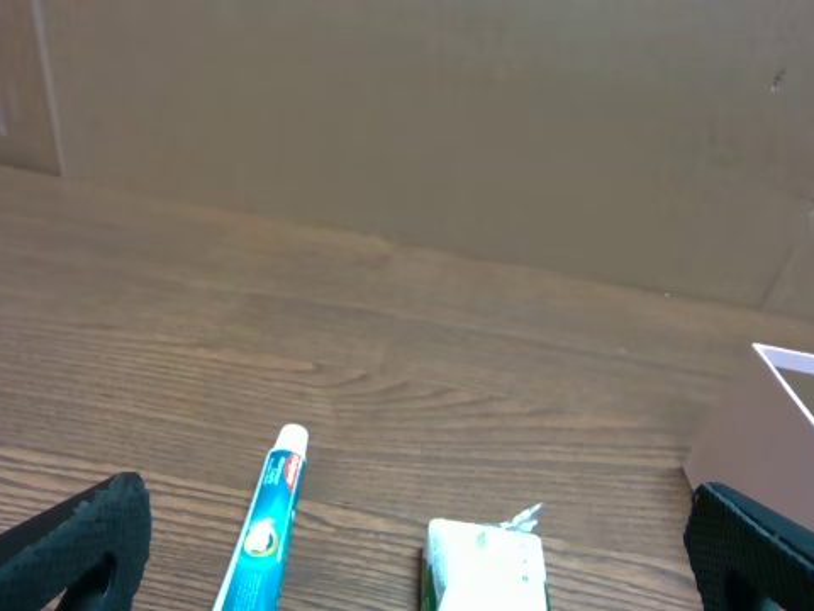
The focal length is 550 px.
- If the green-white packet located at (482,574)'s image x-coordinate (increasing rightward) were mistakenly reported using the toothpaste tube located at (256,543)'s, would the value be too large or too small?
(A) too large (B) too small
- B
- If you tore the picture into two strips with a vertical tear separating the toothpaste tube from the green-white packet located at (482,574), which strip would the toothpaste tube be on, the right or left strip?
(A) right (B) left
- B
